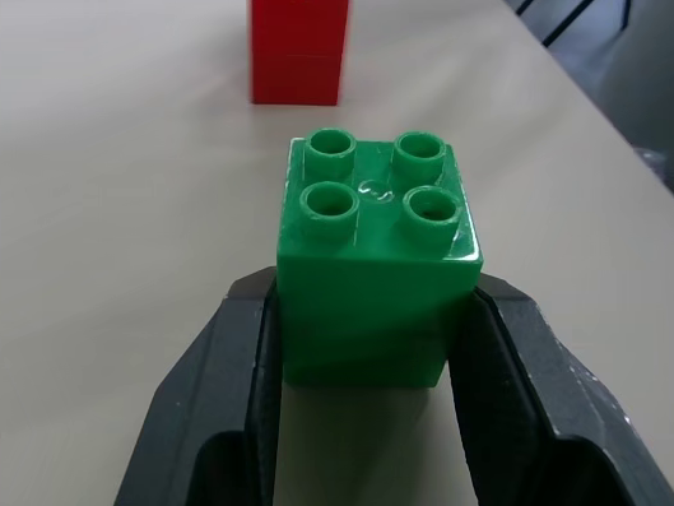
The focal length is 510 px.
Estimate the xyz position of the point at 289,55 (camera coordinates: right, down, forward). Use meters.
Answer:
(-0.016, -0.067, 0.168)

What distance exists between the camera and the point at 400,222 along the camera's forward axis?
0.270ft

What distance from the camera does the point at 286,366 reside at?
0.314 feet

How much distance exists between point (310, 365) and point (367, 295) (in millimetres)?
22

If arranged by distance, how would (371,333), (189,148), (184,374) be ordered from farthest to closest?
(189,148), (371,333), (184,374)

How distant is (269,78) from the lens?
17.3 cm

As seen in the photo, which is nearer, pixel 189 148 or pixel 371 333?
pixel 371 333

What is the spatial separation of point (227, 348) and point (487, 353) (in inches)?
1.54

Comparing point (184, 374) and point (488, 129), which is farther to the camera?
point (488, 129)

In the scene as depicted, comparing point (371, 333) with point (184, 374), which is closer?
point (184, 374)

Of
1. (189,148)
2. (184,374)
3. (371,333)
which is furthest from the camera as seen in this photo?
(189,148)

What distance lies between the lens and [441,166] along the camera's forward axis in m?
0.092

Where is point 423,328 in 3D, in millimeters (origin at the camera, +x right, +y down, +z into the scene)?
(15, 13, 90)

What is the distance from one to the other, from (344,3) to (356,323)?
11.4 cm

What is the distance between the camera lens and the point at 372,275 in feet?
0.266

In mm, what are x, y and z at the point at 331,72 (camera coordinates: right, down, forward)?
(-2, -63, 173)

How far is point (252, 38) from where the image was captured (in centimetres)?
16.3

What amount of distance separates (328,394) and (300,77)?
0.391 feet

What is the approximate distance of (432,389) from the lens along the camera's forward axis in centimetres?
9.5

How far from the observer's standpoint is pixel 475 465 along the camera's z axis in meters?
0.083

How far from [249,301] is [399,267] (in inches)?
0.96

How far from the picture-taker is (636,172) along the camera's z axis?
0.545ft

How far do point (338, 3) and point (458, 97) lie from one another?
0.205 feet
